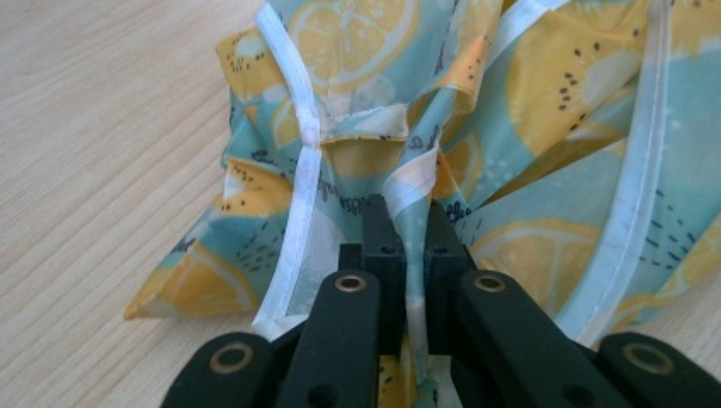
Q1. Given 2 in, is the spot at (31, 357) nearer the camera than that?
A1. no

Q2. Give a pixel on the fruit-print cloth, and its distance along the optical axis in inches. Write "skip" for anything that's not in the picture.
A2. (545, 128), 4.6 in

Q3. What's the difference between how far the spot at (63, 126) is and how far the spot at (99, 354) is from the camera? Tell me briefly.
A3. Something like 2.0 in.

